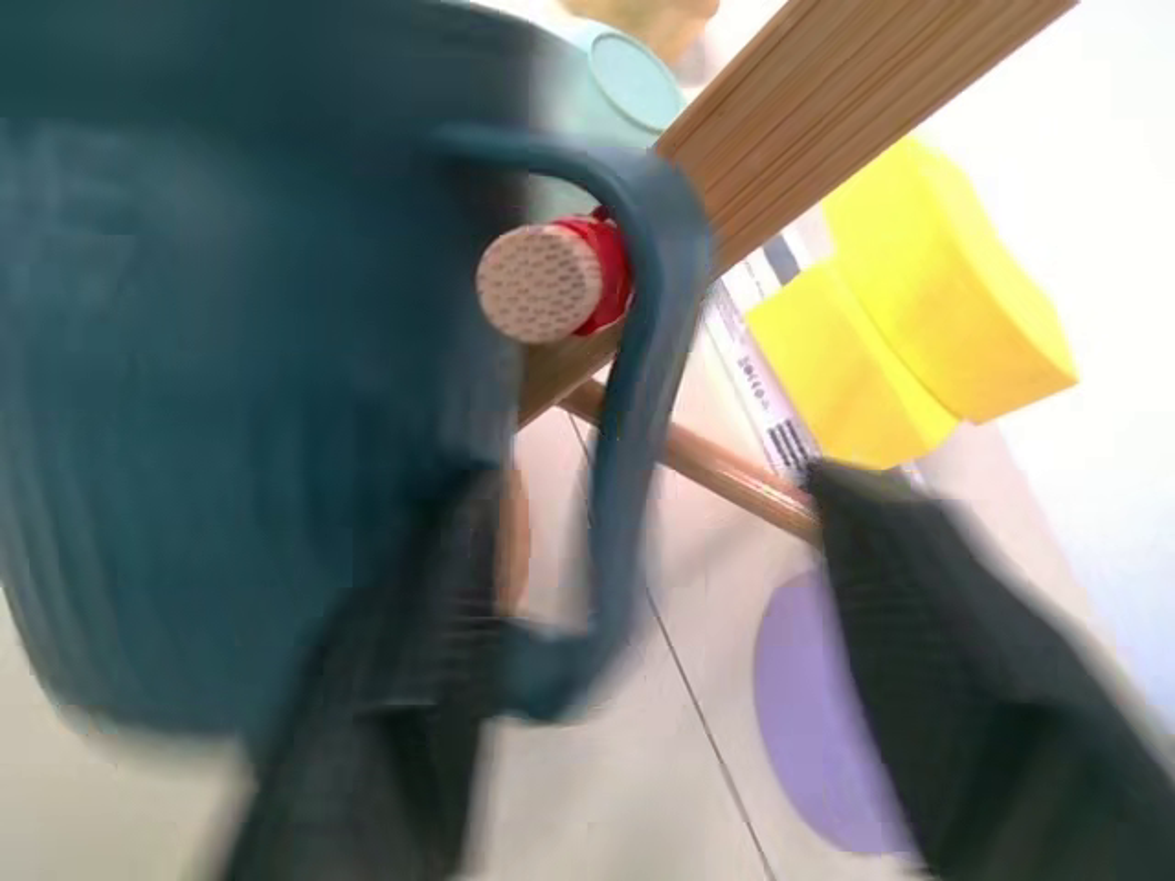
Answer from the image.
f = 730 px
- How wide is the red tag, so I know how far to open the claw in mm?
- Approximately 12 mm.
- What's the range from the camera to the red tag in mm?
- Approximately 76 mm.
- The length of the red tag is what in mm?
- Approximately 17 mm.
